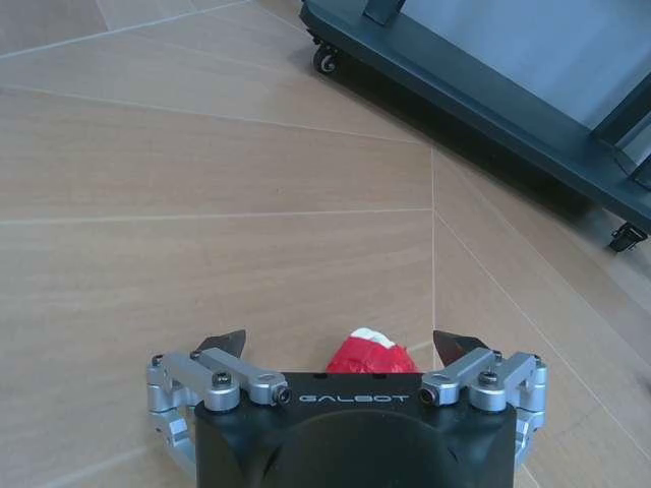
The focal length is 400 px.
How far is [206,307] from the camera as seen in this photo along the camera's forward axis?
235mm

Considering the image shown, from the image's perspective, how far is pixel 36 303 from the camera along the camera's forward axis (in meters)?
0.192

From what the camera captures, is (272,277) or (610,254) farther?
(610,254)

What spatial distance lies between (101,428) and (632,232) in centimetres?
74.2

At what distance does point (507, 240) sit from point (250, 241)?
34.5 cm

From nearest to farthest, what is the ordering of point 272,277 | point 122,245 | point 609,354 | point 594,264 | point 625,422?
point 122,245 < point 272,277 < point 625,422 < point 609,354 < point 594,264

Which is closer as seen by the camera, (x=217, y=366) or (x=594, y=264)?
(x=217, y=366)

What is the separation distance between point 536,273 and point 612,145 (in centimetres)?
56.2

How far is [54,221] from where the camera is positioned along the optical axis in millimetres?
228

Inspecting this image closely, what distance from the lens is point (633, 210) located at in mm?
559

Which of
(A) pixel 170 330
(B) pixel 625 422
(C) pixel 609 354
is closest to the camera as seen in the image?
(A) pixel 170 330

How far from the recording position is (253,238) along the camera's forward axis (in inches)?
11.53

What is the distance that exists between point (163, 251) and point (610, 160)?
31.17 inches

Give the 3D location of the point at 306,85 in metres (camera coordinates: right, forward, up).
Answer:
(-0.018, 0.553, 0.225)

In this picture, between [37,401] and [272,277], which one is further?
[272,277]

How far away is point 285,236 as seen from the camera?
0.311m

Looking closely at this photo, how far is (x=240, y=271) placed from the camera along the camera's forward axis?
0.265 m

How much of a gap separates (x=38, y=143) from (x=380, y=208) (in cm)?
29.0

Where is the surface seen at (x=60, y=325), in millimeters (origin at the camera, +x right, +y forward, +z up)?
(-125, 190, -38)

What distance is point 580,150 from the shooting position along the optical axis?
2.128 feet

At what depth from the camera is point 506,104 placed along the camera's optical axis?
650 mm

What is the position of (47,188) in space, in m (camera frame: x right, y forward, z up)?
(-0.167, 0.242, 0.036)

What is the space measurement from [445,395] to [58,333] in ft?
0.576
